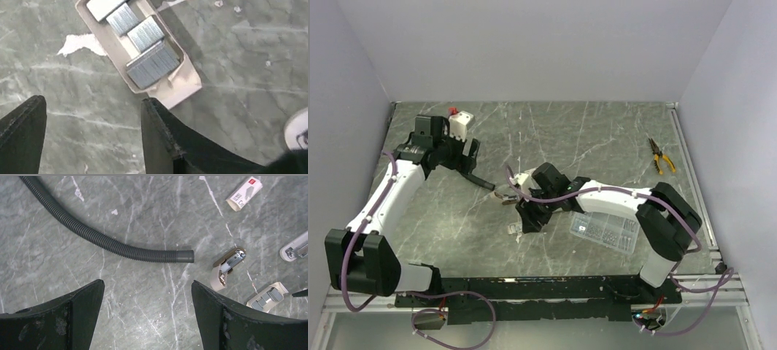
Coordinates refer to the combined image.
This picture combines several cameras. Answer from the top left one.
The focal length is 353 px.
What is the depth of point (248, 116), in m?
0.172
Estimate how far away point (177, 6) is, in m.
0.174
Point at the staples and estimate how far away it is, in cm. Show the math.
Location: (134, 33)
Endpoints: (133, 43), (158, 25)
Size in the image = √((158 - 133)² + (43 - 25)²) = 31 px
Real size ≈ 1.6 cm
Depth = focal length · real size / size in the image = 353 · 1.6 / 31 = 18.2 cm
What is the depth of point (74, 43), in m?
0.199
